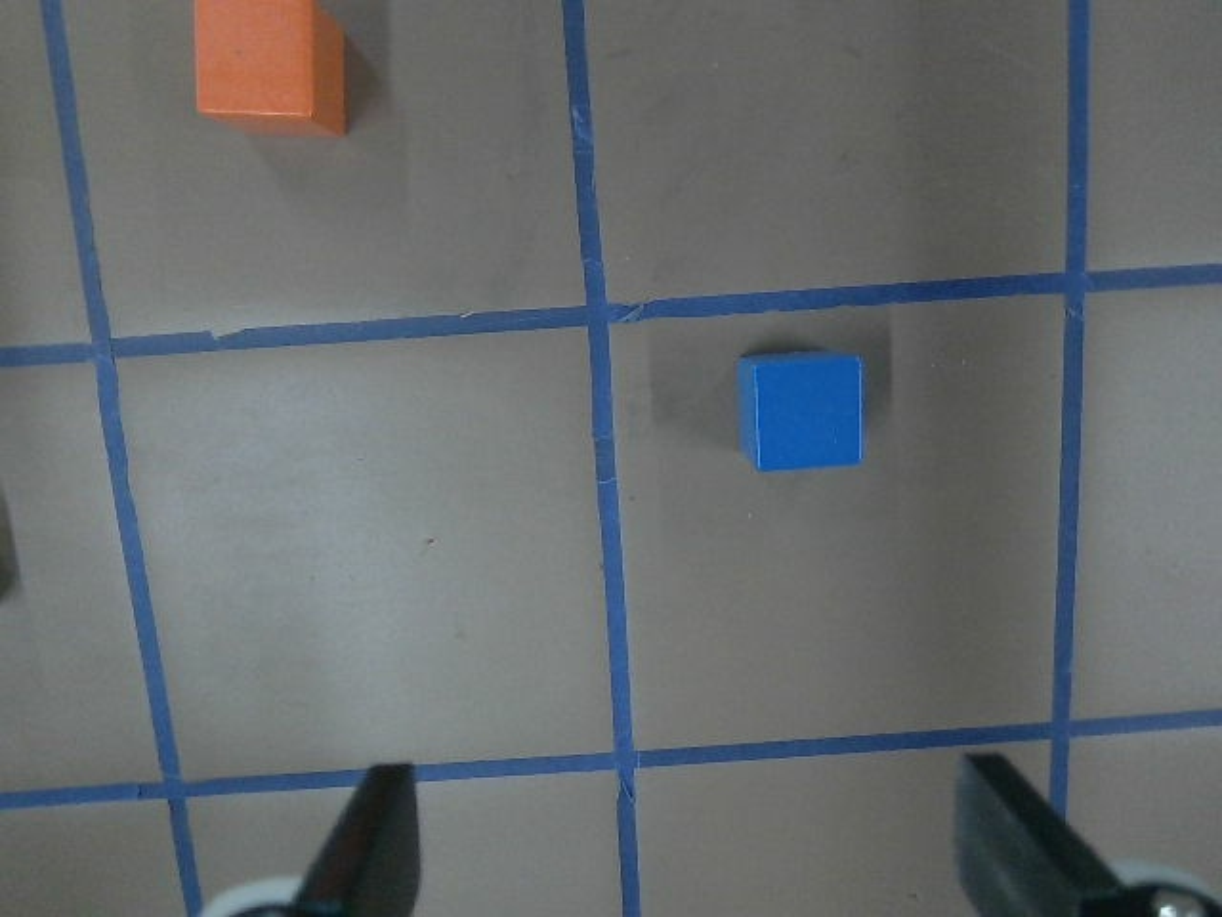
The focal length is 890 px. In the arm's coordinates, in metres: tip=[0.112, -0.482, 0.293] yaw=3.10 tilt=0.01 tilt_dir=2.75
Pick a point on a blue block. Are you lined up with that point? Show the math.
Blue block: at (799, 400)
Where the gripper would land: (633, 505)
Gap right in the image ≈ 0.074 m
Gap up in the image ≈ 0.054 m
Image right, in the arm's axes = (cos(yaw), sin(yaw)) = (cos(3.10), sin(3.10)) = (-0.999, 0.042)
Image up, in the arm's axes = (-sin(yaw), cos(yaw)) = (-0.042, -0.999)
Move = gap right × image right + gap up × image up = 0.074 × (-0.999, 0.042) + 0.054 × (-0.042, -0.999) = (-0.076, -0.051) m
New position = tip + move = (0.112, -0.482) + (-0.076, -0.051) = (0.036, -0.533) m
Distance to move = √((-0.076)² + (-0.051)²) = 0.092 m
Lined up (within 0.02 m)? 0.092 ≥ 0.02, so no
